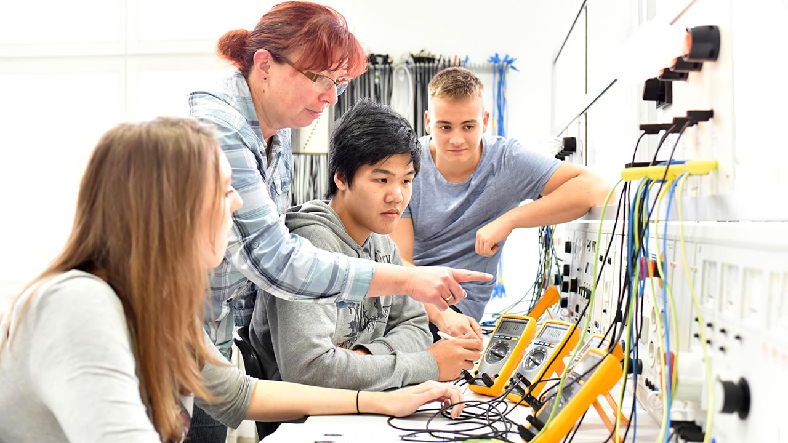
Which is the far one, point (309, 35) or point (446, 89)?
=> It's point (446, 89).
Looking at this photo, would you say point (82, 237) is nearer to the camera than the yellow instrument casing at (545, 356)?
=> yes
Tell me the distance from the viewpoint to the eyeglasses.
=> The eyeglasses sits about 1.89 metres away.
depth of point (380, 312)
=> Roughly 2.08 metres from the viewpoint.
